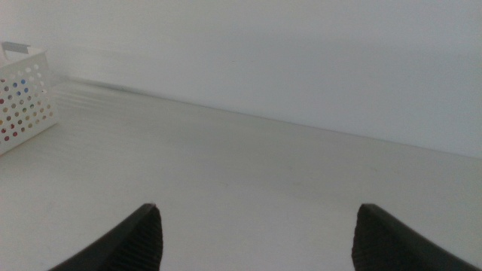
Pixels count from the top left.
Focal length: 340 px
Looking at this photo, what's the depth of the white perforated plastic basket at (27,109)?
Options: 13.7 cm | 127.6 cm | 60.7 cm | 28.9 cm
60.7 cm
